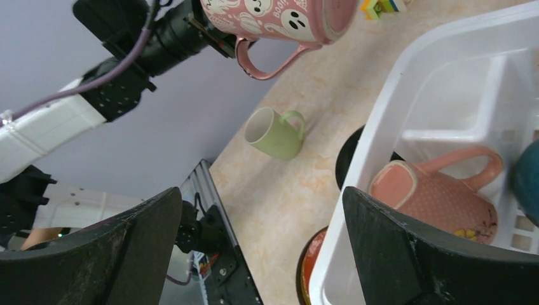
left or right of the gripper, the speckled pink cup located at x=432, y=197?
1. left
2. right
2
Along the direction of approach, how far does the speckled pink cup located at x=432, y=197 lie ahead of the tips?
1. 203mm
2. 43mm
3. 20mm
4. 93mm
2
